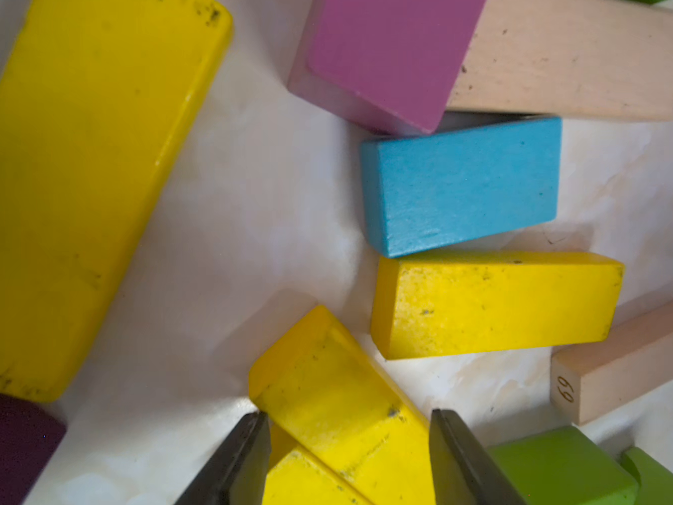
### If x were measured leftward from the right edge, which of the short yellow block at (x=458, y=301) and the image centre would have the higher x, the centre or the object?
the centre

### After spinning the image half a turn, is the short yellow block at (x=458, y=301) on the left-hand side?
yes

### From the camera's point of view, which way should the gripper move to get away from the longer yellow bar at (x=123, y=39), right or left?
right

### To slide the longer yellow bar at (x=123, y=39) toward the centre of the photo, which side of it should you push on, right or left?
left

